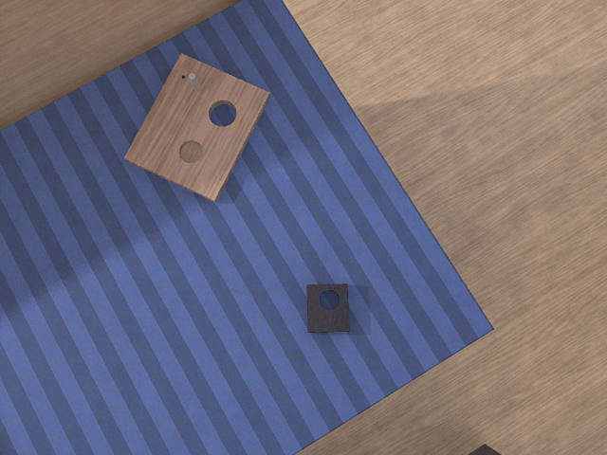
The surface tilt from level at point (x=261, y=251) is 0 deg.
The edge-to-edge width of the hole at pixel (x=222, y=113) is 4.4 cm.
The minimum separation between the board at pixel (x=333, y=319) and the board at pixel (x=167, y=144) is 18.7 cm.
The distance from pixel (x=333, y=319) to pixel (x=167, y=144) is 36.4 cm.
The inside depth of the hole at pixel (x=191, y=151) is 0.9 cm.
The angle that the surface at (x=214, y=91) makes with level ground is 0 deg.
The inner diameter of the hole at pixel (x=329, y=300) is 3.0 cm.
